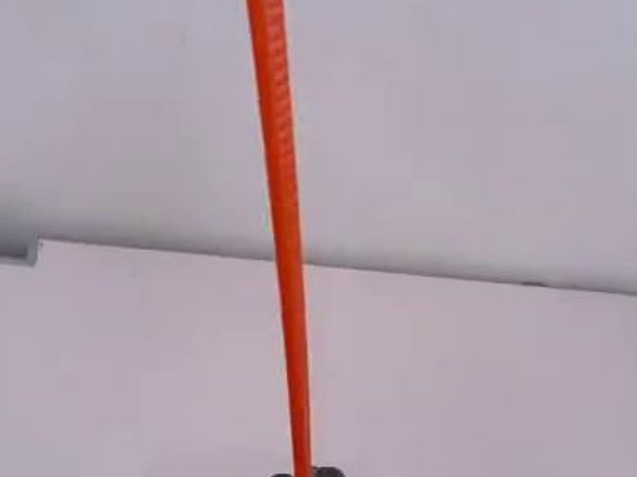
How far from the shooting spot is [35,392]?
0.449 m

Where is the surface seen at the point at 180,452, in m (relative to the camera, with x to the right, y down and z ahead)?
(-0.098, 0.152, 0.455)

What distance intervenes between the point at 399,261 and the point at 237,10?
12.89 inches

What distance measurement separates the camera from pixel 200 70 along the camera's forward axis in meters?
0.496

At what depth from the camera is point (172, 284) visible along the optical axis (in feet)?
1.855

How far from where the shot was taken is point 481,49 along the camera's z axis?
1.772ft

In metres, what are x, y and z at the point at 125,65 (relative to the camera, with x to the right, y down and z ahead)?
(-0.141, -0.126, 0.480)

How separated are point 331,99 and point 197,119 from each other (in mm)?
109

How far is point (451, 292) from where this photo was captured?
69.3 cm

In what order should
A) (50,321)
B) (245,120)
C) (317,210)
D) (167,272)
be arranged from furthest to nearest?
(317,210) > (167,272) > (245,120) > (50,321)

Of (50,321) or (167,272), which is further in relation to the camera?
(167,272)

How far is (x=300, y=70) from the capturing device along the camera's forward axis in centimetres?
51.6

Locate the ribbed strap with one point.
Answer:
[280, 195]

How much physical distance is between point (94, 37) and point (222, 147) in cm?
13.4

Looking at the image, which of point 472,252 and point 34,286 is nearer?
point 34,286

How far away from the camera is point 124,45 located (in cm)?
46.9

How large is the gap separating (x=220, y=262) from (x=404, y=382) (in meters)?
0.199

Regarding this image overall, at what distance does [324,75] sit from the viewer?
1.721ft
